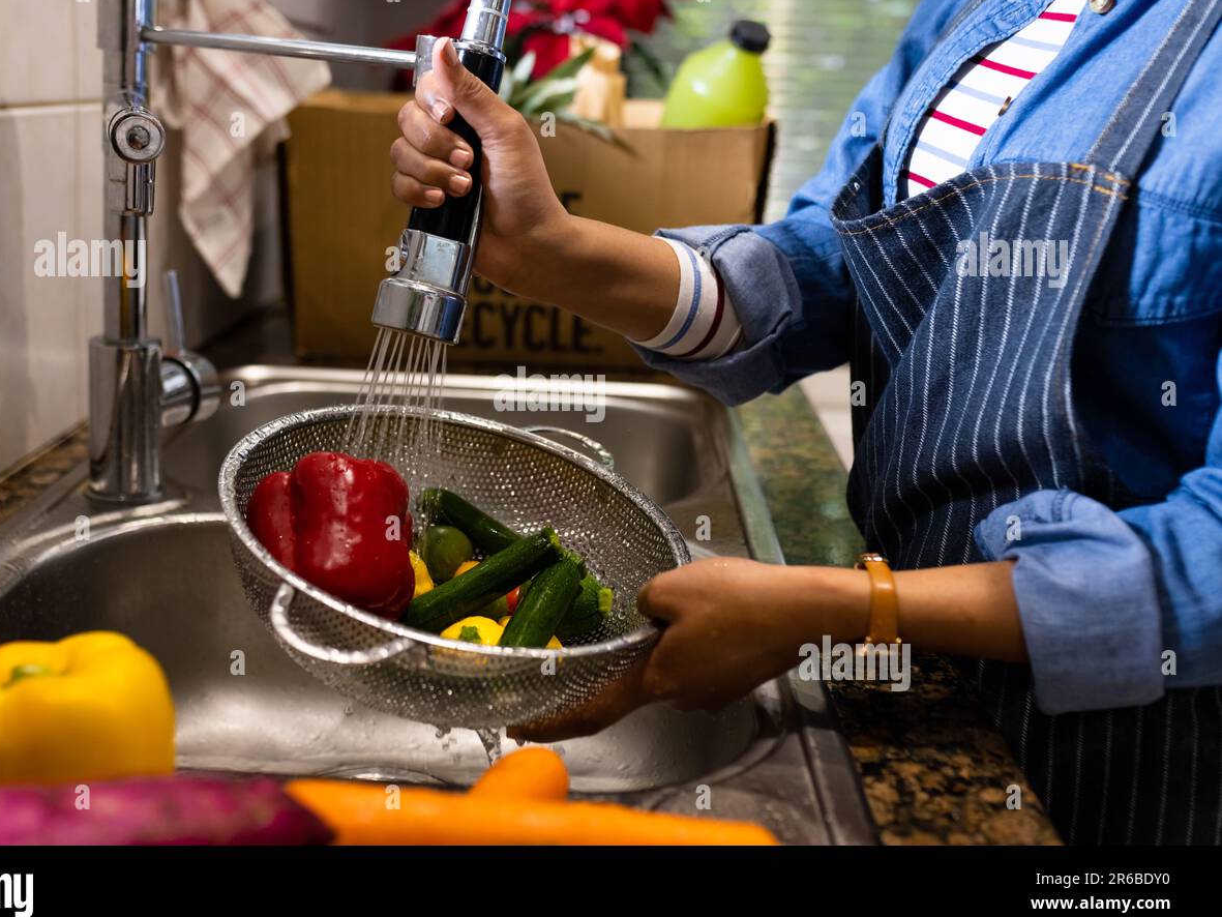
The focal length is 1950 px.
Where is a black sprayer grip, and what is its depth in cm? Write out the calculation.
Location: (469, 203)
Edges: (445, 236), (486, 52)
Size in the image = sqrt((486 - 445)**2 + (236 - 52)**2) = 189 px
True size ~ 9.2 cm
Distance from the camera = focal length * true size / size in the image = 1950 * 9.2 / 189 = 94.9 cm
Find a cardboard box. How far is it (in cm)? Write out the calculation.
Location: (494, 316)
Edges: (292, 247), (764, 186)
Size in the image = sqrt((764 - 292)**2 + (247 - 186)**2) = 476 px
True size ~ 38.1 cm
Distance from the camera = focal length * true size / size in the image = 1950 * 38.1 / 476 = 156.1 cm
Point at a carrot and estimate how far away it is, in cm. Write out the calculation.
Location: (500, 821)
Edges: (290, 796), (774, 840)
Size in the image = sqrt((774 - 290)**2 + (840 - 796)**2) = 486 px
True size ~ 18.8 cm
Distance from the camera = focal length * true size / size in the image = 1950 * 18.8 / 486 = 75.4 cm
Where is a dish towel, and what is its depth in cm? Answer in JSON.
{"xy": [228, 113], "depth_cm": 147.4}
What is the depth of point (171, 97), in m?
1.467
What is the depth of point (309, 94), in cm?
154.1
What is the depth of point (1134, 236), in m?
0.928
